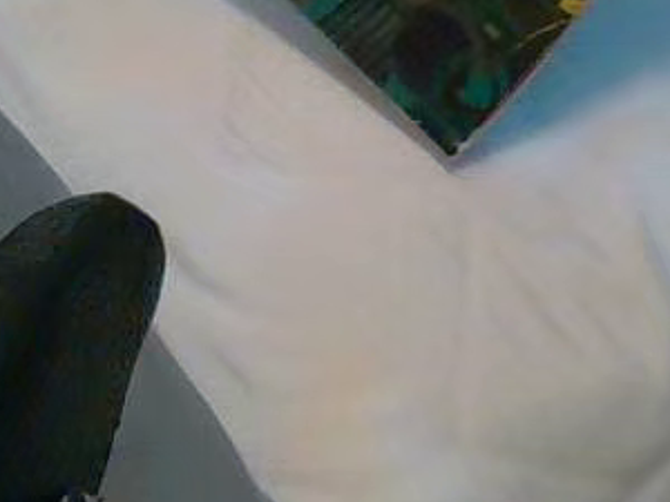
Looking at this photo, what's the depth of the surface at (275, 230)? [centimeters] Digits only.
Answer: 31.2
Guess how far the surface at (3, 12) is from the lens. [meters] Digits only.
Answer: 0.382
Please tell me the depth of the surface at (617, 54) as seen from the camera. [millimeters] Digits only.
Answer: 327
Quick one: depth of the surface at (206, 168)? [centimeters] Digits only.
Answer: 32.7
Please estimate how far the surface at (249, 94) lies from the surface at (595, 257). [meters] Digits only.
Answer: 0.137
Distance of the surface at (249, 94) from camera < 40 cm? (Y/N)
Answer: Y.
